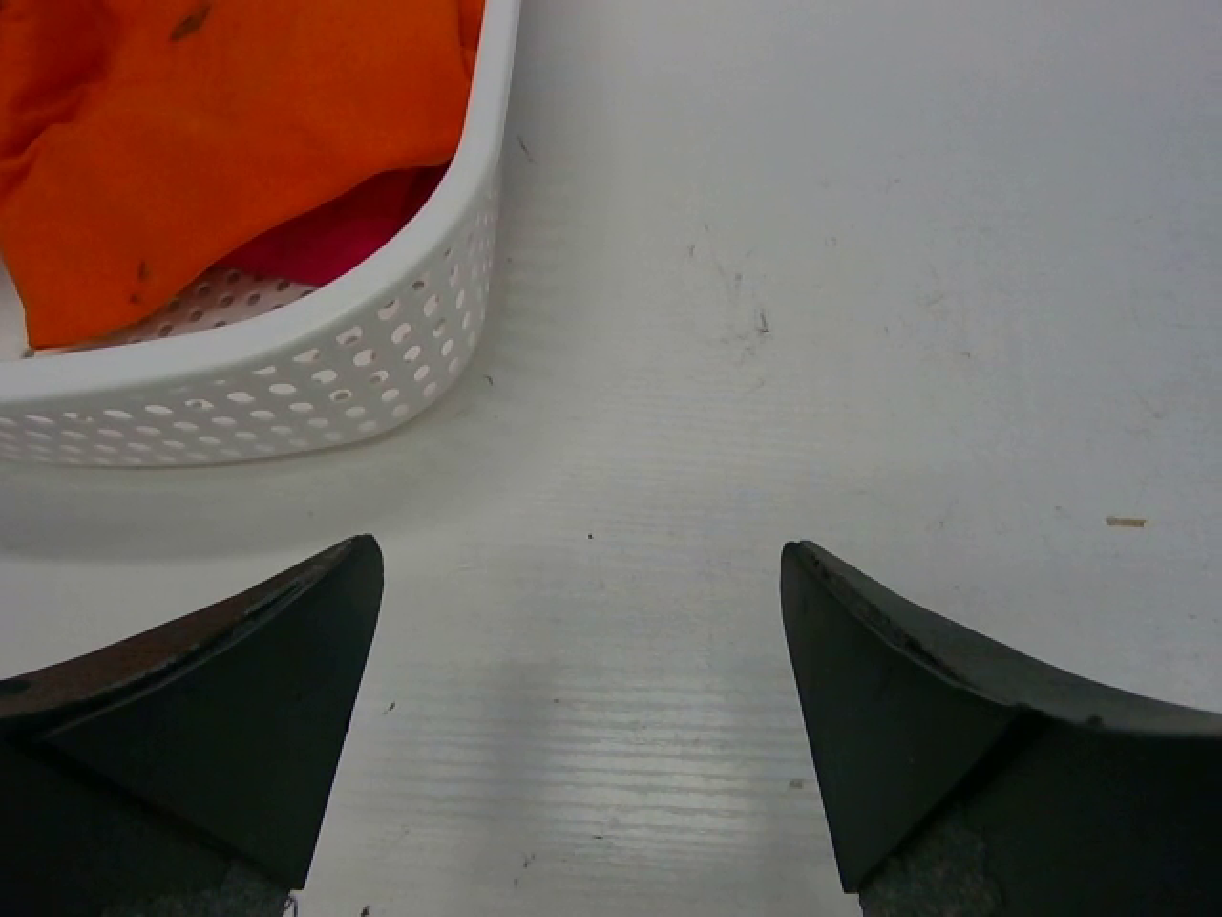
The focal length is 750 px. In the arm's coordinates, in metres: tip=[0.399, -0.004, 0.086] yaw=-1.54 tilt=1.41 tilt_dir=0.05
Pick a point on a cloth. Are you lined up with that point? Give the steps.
Cloth: at (172, 128)
Spot straight below the gripper: (614, 656)
Gap right in the picture ≈ -0.155 m
Gap up in the picture ≈ 0.174 m
Picture right, in the arm's axes = (cos(yaw), sin(yaw)) = (cos(-1.54), sin(-1.54)) = (0.031, -1.000)
Picture up, in the arm's axes = (-sin(yaw), cos(yaw)) = (1.000, 0.031)
Move = gap right · picture right + gap up · picture up = -0.155 · (0.031, -1.000) + 0.174 · (1.000, 0.031) = (0.169, 0.160) m
Target = tip + move = (0.399, -0.004) + (0.169, 0.160) = (0.568, 0.156) m
Distance to move = √(0.169² + 0.160²) = 0.233 m
Lined up (within 0.02 m)? 0.233 ≥ 0.02, so no
